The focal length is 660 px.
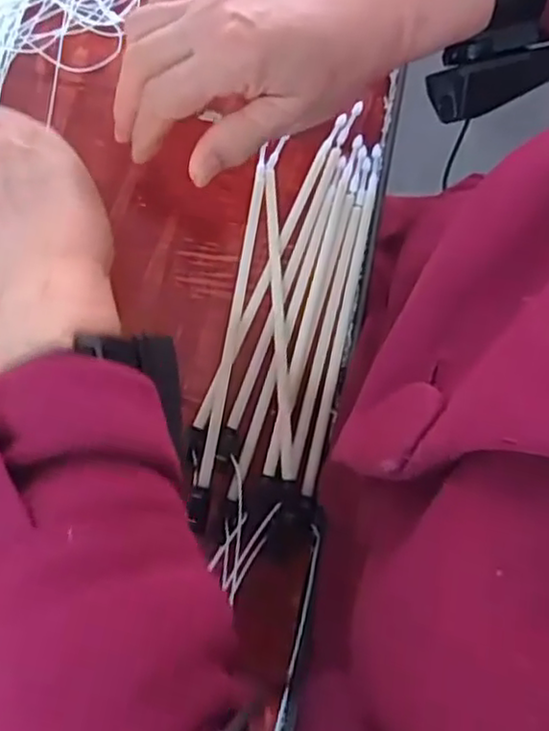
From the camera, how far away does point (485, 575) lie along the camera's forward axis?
17.6 centimetres

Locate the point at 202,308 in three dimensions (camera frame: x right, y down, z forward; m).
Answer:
(-0.044, -0.035, 0.372)

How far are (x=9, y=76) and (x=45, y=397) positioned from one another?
24.2 cm

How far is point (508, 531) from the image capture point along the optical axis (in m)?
0.18

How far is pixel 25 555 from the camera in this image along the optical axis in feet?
0.70

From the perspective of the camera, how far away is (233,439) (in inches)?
14.02

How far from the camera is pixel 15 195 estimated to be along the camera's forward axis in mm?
283

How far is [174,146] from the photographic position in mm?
371

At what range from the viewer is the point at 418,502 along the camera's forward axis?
0.695 ft

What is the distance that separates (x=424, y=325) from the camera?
26.5 cm

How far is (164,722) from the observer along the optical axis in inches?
7.82

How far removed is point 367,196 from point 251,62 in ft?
0.43

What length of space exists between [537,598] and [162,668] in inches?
4.24

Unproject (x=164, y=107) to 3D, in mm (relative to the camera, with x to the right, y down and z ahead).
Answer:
(-55, -126, 302)

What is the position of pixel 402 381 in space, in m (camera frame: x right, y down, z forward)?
(0.042, 0.003, 0.257)
